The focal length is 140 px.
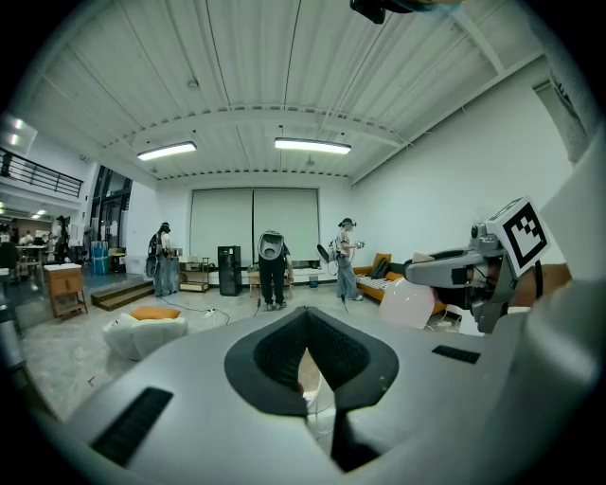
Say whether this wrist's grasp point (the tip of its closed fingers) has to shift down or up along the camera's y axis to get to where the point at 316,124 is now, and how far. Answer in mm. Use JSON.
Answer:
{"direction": "up", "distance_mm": 1678}

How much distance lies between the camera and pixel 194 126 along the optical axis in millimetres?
1456

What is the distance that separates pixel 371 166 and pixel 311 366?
365.3 centimetres

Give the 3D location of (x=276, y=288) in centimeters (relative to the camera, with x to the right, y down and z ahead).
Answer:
(-41.1, 79.3, 218.5)

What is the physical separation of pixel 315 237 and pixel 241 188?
8.128 feet

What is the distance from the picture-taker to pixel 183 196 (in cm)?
317.9

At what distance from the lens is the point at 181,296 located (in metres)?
2.46

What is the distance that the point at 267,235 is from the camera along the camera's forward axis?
200.3cm

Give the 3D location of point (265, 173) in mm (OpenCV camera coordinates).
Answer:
(-990, -1743, 3549)

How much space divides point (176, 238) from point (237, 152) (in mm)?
2801

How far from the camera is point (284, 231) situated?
12.555 feet

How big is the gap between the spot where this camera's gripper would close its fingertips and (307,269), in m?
3.68

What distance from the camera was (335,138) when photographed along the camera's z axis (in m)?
2.26

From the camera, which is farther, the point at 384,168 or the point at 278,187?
the point at 278,187

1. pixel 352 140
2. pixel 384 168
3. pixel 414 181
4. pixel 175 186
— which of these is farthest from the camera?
pixel 175 186

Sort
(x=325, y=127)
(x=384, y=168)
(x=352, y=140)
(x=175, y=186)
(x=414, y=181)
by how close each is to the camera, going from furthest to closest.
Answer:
(x=175, y=186) → (x=384, y=168) → (x=352, y=140) → (x=414, y=181) → (x=325, y=127)

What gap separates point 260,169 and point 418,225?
12.043 ft

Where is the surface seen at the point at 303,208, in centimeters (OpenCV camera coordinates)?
(2.2, -84.4, 393.2)

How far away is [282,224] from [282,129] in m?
2.33

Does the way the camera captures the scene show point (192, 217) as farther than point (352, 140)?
Yes

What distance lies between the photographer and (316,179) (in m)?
3.80

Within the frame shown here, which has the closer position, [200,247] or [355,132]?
[355,132]

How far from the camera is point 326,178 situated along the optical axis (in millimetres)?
3847

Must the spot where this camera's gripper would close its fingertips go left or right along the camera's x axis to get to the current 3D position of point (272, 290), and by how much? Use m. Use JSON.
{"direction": "left", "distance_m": 0.509}

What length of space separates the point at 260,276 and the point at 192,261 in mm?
2225

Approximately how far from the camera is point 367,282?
2.54 m

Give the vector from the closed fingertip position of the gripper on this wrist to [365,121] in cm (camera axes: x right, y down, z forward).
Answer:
(99.7, -191.9, 166.2)
